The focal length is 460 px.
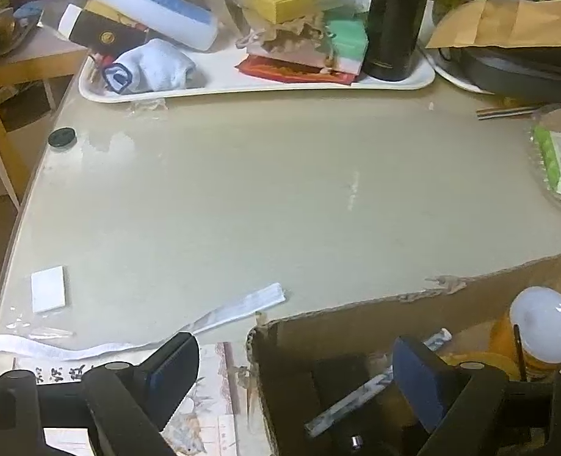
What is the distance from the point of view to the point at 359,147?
0.434m

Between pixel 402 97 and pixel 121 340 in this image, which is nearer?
pixel 121 340

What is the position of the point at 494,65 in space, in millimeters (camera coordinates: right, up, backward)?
(241, 188, -453)

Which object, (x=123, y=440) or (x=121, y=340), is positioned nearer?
(x=123, y=440)

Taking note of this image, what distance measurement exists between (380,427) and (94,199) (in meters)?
0.294

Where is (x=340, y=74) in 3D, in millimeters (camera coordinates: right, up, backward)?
(67, 174, -492)

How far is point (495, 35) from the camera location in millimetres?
440

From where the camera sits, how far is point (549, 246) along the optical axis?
363mm

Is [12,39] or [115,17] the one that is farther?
[12,39]

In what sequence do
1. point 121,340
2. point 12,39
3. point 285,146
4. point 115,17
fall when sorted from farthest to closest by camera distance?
point 12,39 → point 115,17 → point 285,146 → point 121,340

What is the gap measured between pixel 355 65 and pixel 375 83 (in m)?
0.036

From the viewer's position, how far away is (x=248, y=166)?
0.408 meters

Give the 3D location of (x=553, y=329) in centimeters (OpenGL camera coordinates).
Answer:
(16.6, -6.1, -23.5)

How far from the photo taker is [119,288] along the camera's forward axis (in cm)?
31.8

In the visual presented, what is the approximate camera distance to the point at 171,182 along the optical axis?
0.391 meters

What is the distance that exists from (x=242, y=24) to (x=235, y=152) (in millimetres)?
201

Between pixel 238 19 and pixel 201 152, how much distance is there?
0.662 feet

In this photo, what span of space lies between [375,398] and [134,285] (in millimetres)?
187

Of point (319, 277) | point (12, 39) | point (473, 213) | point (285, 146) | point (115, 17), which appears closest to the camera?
point (319, 277)

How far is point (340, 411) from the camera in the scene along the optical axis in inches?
8.90

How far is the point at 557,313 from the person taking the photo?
9.50 inches

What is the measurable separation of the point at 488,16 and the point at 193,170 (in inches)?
14.95

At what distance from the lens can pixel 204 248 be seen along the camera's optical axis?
346 mm
